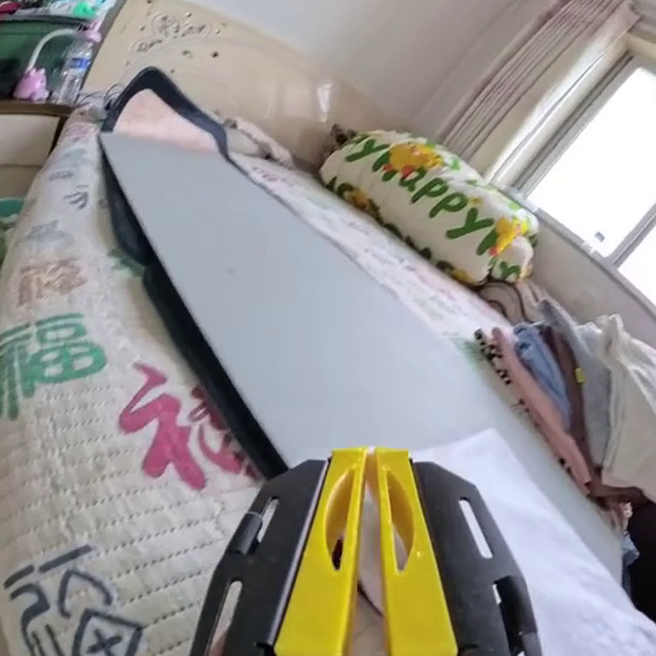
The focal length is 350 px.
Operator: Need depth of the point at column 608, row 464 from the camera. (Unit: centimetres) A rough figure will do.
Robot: 50 centimetres
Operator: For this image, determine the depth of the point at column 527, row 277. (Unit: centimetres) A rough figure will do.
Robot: 171 centimetres
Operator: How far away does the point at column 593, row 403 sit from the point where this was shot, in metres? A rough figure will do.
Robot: 0.56 metres
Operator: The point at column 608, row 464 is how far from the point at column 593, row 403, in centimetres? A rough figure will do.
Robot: 12 centimetres
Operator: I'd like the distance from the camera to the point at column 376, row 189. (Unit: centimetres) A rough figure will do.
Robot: 172 centimetres
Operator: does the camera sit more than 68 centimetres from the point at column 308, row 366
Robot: No
